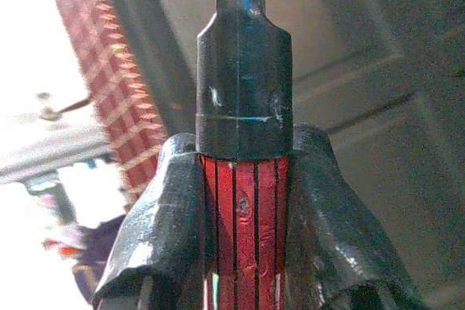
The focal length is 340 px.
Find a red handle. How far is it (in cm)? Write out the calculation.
Position in the image: (245, 203)
Edges: (214, 242), (284, 242)
Apparent span = 284 - 214 = 70 px
True span ≈ 1.6 cm
Distance from the camera = focal length * true span / apparent span = 340 * 1.6 / 70 = 7.8 cm
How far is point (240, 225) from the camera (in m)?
0.07
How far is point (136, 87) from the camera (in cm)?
70.3
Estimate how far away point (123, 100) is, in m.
0.73
